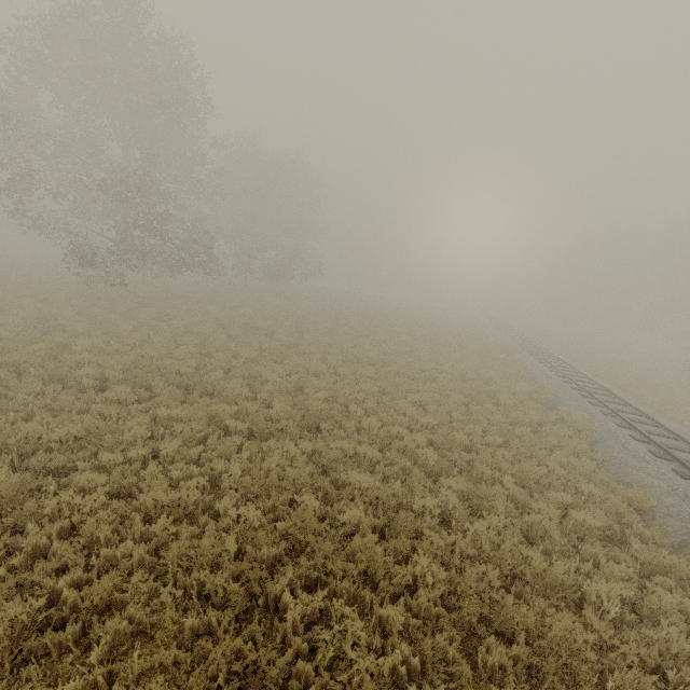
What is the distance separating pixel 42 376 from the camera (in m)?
9.95

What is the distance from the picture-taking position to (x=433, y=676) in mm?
4406

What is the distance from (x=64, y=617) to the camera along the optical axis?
4.36m

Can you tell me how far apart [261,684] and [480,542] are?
4315 millimetres

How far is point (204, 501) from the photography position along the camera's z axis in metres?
6.67

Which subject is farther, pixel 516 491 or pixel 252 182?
pixel 252 182

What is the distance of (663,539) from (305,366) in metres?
12.3

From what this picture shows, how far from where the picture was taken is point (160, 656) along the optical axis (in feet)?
13.7

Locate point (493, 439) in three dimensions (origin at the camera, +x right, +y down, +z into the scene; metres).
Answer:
(4.61, 2.93, 10.72)

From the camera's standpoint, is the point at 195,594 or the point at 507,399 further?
the point at 507,399

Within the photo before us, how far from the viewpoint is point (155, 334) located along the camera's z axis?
54.9 ft

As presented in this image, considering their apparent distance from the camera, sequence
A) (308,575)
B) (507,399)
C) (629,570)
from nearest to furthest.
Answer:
1. (308,575)
2. (629,570)
3. (507,399)

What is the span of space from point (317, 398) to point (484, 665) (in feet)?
26.6

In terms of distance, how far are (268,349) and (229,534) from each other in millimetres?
11292

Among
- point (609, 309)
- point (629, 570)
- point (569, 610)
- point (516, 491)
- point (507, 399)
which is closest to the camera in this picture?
point (569, 610)

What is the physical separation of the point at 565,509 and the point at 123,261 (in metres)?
24.7

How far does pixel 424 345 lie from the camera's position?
23812 mm

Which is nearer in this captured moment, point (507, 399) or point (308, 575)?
point (308, 575)

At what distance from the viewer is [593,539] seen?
735 centimetres
